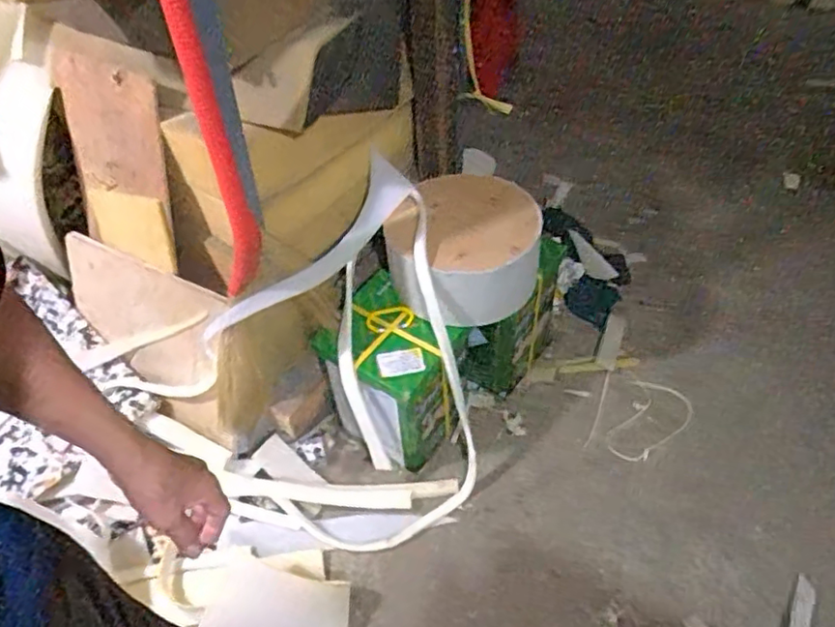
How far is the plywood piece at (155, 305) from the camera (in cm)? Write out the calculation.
Edge pixels: (66, 235), (227, 307)
Actual span ≈ 35.6 cm
Span in pixels = √((227 − 66)² + (307 − 235)²) = 176 px
Focal length ≈ 610 px
Depth = focal length × actual span / span in pixels = 610 × 35.6 / 176 = 123.4 cm
